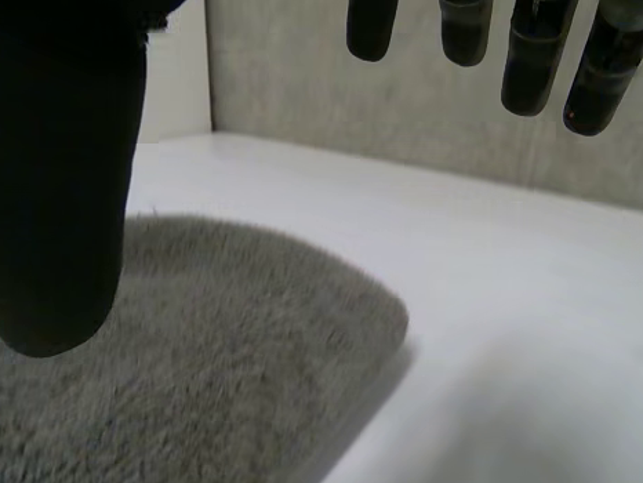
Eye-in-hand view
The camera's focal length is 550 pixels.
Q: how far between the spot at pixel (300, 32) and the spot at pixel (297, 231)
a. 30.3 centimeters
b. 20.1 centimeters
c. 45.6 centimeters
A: c. 45.6 centimeters
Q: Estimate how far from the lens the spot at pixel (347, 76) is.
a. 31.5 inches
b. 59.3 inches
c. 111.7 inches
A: a. 31.5 inches
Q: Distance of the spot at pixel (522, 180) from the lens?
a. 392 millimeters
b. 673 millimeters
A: b. 673 millimeters
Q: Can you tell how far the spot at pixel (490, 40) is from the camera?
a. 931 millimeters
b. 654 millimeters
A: b. 654 millimeters
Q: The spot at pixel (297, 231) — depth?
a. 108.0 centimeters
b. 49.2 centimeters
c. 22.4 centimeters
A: b. 49.2 centimeters
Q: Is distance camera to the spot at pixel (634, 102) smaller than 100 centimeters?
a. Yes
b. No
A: a. Yes
